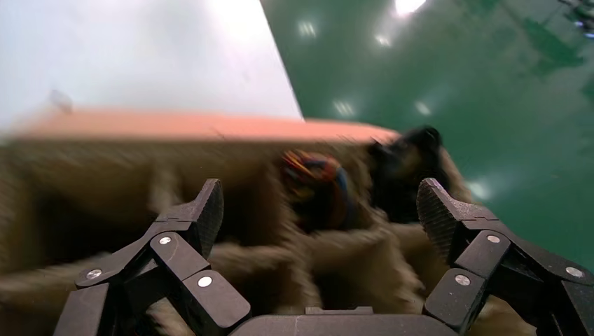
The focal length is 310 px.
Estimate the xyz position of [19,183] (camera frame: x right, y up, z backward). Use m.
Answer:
(-0.187, -0.008, -0.202)

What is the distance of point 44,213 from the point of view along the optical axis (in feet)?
0.76

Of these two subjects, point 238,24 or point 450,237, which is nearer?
point 450,237

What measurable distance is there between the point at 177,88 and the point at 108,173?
0.36 m

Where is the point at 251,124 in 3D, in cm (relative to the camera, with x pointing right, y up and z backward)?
(-4.4, 4.3, -28.3)

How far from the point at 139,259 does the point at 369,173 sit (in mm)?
234

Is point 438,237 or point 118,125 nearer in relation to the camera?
point 438,237

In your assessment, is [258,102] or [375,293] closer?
[375,293]

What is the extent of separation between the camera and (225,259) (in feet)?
0.70

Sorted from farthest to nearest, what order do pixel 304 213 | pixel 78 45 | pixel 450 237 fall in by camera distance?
pixel 78 45
pixel 304 213
pixel 450 237

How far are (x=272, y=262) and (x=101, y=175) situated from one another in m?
0.15

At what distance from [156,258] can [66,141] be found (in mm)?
167

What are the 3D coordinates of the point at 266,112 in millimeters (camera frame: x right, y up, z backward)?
(-63, 115, -594)

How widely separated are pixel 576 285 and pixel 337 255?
19.3 cm

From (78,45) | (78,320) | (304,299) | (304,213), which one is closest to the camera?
(78,320)

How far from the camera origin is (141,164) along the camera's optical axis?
0.24 metres

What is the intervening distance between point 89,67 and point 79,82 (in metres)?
0.04

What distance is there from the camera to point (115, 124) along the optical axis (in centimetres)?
23.3

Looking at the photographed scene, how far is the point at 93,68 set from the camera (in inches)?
20.34

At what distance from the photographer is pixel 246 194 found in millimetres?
302

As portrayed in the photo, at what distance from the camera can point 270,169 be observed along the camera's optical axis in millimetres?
273

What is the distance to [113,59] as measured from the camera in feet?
1.77

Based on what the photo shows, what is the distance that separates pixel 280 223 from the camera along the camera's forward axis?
0.817 ft
